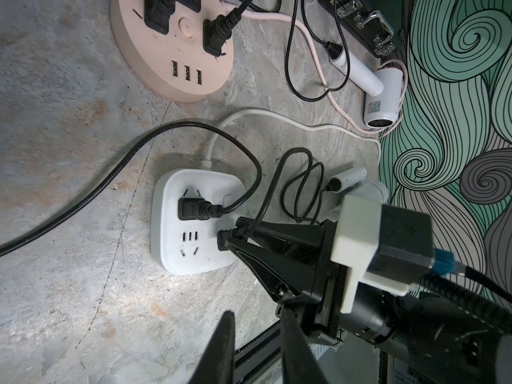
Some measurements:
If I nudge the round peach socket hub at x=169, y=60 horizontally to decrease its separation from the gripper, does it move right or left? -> right
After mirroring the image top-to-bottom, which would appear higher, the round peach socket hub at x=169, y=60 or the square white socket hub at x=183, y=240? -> the square white socket hub
